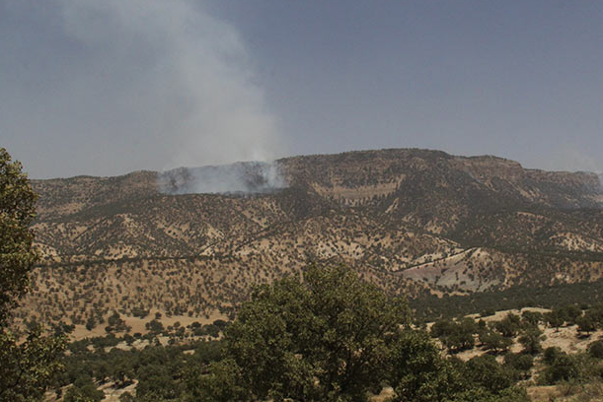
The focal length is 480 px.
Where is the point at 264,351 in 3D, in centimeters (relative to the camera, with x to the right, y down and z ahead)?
(-171, 751, 2425)

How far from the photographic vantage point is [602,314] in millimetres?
56698

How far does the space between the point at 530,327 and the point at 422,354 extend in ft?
131

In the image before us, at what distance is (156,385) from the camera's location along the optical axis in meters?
57.3

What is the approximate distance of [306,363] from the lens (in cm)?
2436

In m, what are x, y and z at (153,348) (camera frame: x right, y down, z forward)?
(-23.51, 23.93, 80.93)

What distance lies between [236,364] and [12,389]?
1151cm

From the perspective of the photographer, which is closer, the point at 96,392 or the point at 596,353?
the point at 596,353

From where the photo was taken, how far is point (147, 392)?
55.7 meters

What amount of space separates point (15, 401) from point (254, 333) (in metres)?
12.0

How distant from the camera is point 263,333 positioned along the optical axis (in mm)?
25136

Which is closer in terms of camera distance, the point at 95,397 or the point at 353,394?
the point at 353,394

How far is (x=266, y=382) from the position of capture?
24.6 metres

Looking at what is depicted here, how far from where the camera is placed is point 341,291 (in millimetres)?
26500

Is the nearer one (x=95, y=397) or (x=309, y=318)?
(x=309, y=318)

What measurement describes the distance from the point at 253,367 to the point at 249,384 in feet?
3.07

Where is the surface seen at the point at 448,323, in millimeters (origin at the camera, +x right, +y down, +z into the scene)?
(21396, 17803, 67190)

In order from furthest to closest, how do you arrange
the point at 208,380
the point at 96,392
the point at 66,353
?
the point at 66,353
the point at 96,392
the point at 208,380

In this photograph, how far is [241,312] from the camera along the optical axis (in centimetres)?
2799

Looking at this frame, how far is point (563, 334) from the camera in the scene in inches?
2250

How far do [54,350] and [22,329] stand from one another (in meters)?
81.3

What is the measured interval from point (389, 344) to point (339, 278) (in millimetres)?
4717

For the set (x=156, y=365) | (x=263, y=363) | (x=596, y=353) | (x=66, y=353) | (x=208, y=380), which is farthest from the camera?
(x=66, y=353)
